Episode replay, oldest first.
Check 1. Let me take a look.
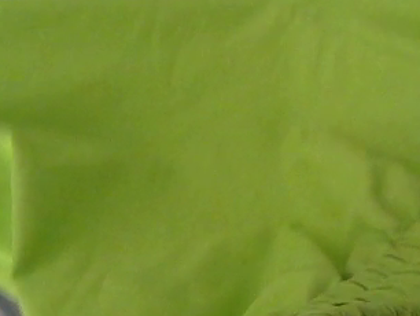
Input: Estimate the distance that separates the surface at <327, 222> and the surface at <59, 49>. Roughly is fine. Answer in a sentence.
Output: The direct distance between the surface at <327, 222> and the surface at <59, 49> works out to 190 millimeters.
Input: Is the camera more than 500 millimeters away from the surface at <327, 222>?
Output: No
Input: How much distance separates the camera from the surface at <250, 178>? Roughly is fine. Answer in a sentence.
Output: The camera depth at the surface at <250, 178> is 302 millimeters.
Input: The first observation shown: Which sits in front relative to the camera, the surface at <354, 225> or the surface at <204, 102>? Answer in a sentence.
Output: Checking the surface at <354, 225> against the surface at <204, 102>, the one with less depth is the surface at <354, 225>.
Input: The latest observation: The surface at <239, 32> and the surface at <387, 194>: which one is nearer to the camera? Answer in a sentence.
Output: Comparing the surface at <239, 32> and the surface at <387, 194>, the smaller distance from the camera belongs to the surface at <387, 194>.
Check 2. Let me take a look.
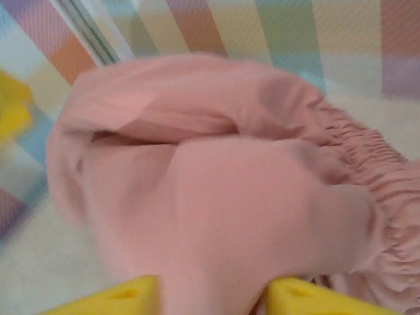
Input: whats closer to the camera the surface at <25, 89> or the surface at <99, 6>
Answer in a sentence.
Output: When the surface at <25, 89> and the surface at <99, 6> are compared by distance to the camera, the closer is the surface at <25, 89>.
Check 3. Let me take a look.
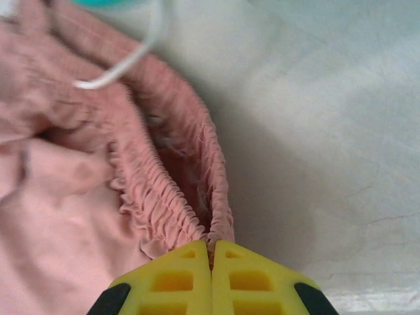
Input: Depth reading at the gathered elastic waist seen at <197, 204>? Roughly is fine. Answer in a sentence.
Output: The gathered elastic waist seen at <197, 204> lies at roughly 142 millimeters from the camera.
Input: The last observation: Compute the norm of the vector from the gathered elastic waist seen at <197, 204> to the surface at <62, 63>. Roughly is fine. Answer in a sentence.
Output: Taking depth into account, the gathered elastic waist seen at <197, 204> and the surface at <62, 63> are 151 millimeters apart.
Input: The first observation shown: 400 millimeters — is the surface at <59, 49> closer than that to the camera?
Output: Yes
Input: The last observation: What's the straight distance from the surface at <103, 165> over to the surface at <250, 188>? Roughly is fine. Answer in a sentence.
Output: The vector from the surface at <103, 165> to the surface at <250, 188> has a length of 111 millimeters.
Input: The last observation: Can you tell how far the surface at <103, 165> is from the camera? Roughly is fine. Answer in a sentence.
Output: The z-distance from the camera to the surface at <103, 165> is 193 millimeters.
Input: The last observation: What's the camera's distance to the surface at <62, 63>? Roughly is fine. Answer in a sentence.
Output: The estimated depth of the surface at <62, 63> from the camera is 193 millimeters.
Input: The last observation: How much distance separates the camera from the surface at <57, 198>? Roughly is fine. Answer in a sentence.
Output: The z-distance from the camera to the surface at <57, 198> is 216 millimeters.
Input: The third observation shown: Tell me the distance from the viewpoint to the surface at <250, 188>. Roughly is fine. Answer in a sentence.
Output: The distance from the camera to the surface at <250, 188> is 157 millimeters.
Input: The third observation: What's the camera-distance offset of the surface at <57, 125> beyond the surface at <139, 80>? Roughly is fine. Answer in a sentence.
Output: The depth of the surface at <57, 125> exceeds that of the surface at <139, 80> by 39 millimeters.
